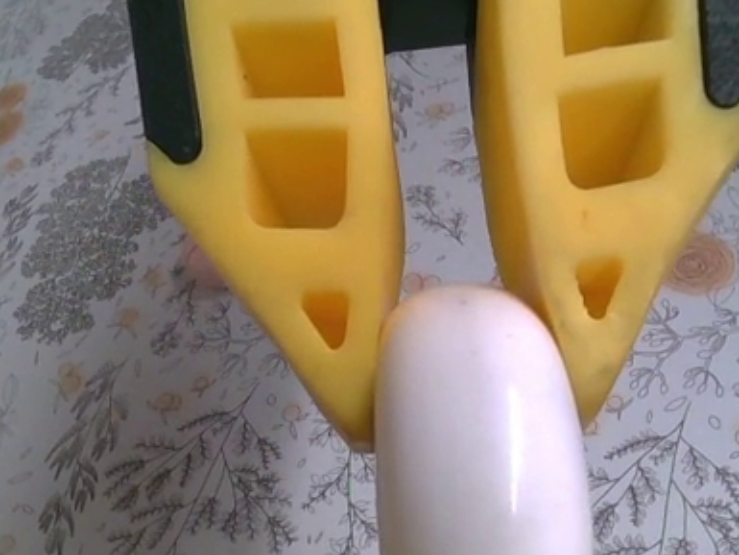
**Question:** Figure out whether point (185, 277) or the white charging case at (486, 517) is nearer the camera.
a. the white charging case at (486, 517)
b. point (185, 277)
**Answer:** a.

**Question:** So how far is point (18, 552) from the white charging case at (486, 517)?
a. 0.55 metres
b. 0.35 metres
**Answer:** b.

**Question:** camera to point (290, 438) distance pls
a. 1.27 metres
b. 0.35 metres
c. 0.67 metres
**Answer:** b.

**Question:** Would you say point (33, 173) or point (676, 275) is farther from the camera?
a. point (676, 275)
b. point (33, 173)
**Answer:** b.

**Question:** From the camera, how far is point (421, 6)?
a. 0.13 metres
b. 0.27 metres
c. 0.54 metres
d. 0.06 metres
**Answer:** a.

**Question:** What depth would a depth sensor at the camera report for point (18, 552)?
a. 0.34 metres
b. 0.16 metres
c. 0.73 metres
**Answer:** a.

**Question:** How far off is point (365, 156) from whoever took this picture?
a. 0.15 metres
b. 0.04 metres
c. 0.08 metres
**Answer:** c.

